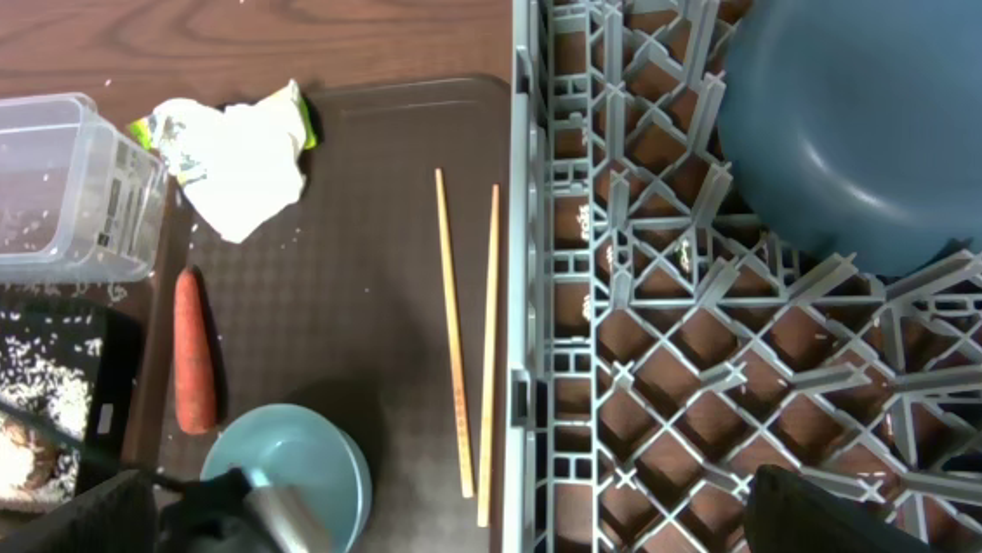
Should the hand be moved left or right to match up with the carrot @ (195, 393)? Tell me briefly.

The carrot @ (195, 393) is positioned to the gripper's left.

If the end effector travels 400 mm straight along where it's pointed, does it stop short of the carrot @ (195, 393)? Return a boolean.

False

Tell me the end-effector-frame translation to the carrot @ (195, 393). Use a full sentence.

It's 200 mm left, 162 mm down and 285 mm forward in the gripper's frame.

